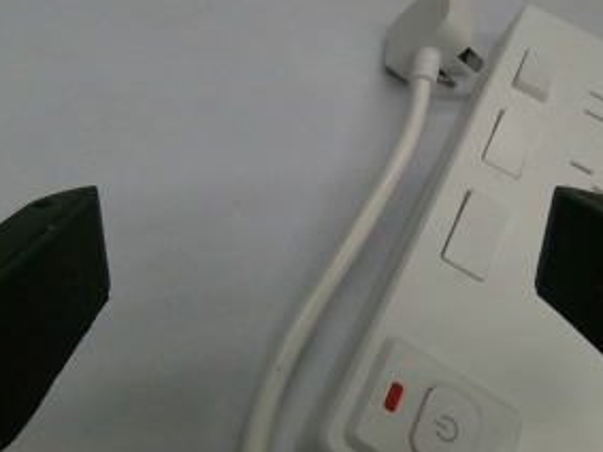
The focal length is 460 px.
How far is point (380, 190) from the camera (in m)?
0.152
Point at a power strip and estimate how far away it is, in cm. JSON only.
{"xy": [471, 376], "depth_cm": 12.0}
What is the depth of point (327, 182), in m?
0.175
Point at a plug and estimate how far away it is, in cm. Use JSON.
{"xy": [433, 24], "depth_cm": 18.6}
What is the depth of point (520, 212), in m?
0.151
